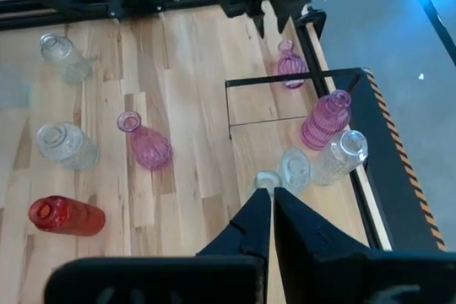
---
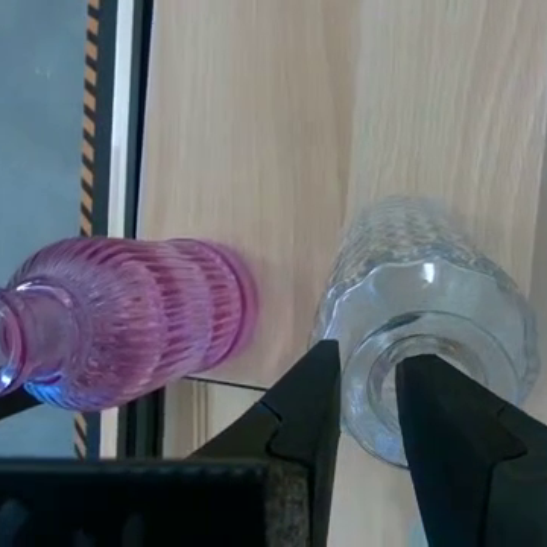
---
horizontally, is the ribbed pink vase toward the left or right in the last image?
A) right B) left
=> B
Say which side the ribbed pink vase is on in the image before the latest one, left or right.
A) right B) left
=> A
